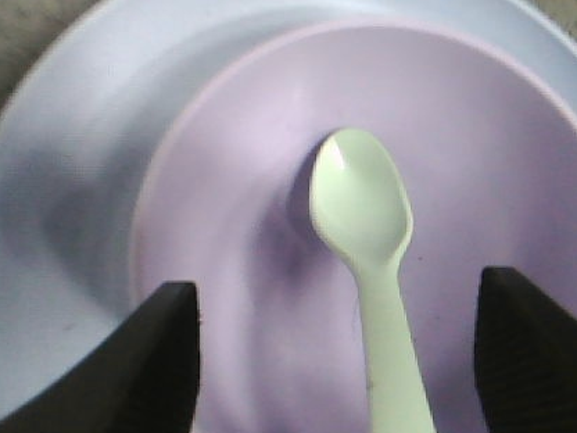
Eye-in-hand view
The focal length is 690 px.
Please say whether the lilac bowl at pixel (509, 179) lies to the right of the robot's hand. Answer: yep
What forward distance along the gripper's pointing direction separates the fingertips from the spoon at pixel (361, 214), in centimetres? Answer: roughly 9.5 centimetres
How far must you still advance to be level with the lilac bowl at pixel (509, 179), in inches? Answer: roughly 3.9 inches
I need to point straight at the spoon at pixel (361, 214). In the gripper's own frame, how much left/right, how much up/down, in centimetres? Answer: right 0.9 centimetres, then down 2.8 centimetres
